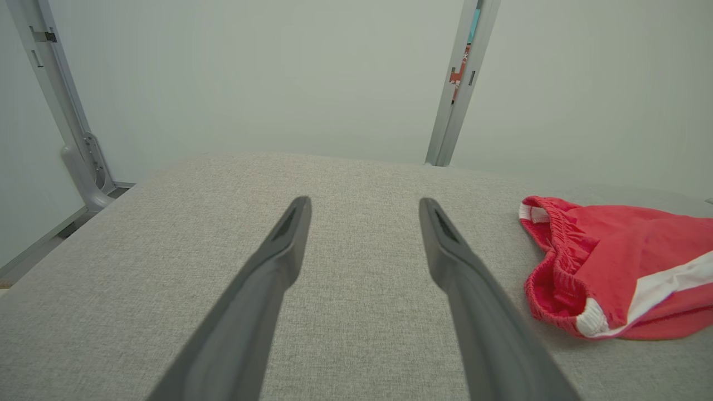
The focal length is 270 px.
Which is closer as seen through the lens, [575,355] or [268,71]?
[575,355]

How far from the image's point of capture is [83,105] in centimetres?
72.4

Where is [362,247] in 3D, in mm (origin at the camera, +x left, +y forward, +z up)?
(-6, 275, -57)

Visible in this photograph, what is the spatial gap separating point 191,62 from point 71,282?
0.627 metres

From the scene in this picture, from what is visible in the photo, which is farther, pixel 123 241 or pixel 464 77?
pixel 464 77

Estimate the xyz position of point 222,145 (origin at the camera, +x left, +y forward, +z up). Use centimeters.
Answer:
(38.8, 78.2, 13.2)

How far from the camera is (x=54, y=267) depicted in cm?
23.6

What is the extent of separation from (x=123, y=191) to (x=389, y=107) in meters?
0.878

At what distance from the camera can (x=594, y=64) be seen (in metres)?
0.653

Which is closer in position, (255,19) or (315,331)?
(315,331)

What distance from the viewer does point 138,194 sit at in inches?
13.62

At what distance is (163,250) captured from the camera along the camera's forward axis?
255mm

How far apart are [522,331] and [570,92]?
0.865 metres

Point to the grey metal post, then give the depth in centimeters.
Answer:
[452,123], 74.1 centimeters

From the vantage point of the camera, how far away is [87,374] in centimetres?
16.1

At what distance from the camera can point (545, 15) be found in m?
0.605

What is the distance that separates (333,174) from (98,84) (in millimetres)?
766

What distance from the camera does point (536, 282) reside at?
9.17 inches
